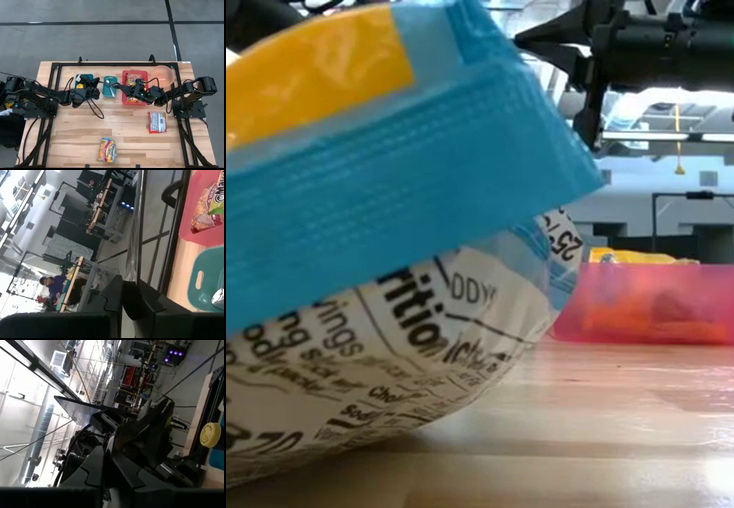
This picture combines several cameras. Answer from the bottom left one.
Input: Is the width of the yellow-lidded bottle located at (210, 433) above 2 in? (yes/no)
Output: no
